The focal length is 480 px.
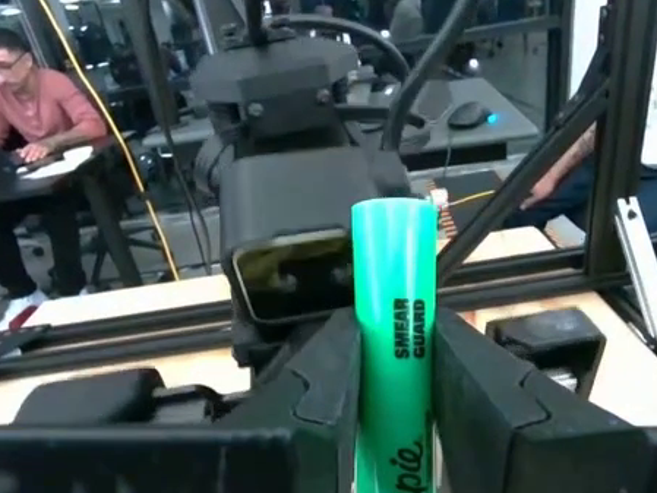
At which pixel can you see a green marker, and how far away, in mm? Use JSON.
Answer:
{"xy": [395, 275], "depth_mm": 95}

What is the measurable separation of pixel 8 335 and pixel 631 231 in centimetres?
74.0

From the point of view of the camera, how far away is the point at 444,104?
107.9 cm

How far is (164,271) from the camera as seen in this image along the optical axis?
2.428m

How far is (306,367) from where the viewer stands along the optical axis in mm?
74

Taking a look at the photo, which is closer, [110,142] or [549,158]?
[549,158]

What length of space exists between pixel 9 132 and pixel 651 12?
2.634m

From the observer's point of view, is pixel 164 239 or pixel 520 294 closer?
pixel 520 294

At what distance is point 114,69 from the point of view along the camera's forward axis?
116.43 inches

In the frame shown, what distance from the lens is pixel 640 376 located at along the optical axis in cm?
40.4

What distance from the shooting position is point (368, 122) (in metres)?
0.211

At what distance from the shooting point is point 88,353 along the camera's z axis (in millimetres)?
563

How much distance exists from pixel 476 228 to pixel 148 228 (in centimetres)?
242.3

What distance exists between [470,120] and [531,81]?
2785 mm

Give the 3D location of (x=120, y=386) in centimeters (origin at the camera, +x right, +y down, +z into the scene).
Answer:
(-7.1, 4.8, 16.4)

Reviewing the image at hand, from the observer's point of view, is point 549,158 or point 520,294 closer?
point 549,158

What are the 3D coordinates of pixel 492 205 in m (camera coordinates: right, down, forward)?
(0.167, -0.042, 0.475)

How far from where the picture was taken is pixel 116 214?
80.38 inches
